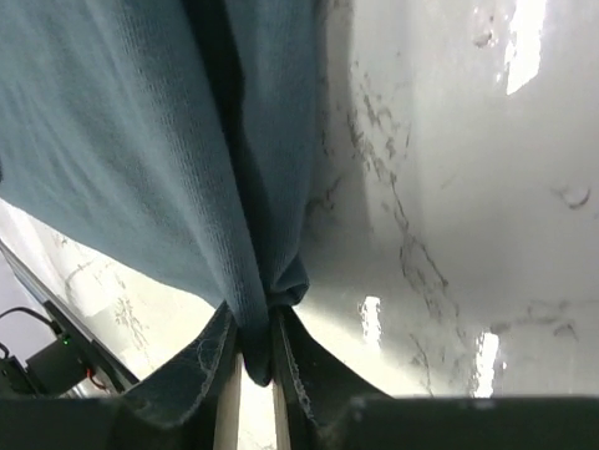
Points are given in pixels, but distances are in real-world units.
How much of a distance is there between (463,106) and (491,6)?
16 millimetres

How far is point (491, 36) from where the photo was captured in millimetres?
77

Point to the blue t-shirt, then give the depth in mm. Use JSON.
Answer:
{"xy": [103, 115], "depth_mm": 148}

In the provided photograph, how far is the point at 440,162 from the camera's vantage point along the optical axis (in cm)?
9.5

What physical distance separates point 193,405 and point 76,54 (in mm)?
119

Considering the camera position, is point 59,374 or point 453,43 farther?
point 59,374

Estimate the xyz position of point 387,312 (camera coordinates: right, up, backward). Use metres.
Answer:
(0.023, -0.023, -0.129)

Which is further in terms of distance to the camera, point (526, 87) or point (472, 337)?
point (472, 337)

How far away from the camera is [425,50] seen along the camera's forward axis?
0.281 ft

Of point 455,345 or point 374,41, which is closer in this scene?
point 374,41

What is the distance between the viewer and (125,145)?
14.8 cm

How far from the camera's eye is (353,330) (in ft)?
0.477

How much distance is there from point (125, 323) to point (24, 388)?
0.276 metres

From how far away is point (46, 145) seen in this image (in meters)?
0.175

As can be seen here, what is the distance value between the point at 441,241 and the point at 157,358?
29.9cm

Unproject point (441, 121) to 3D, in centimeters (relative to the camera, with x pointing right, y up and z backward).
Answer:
(2.5, 1.9, -9.0)

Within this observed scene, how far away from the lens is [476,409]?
0.034 meters

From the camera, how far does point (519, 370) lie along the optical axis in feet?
0.351
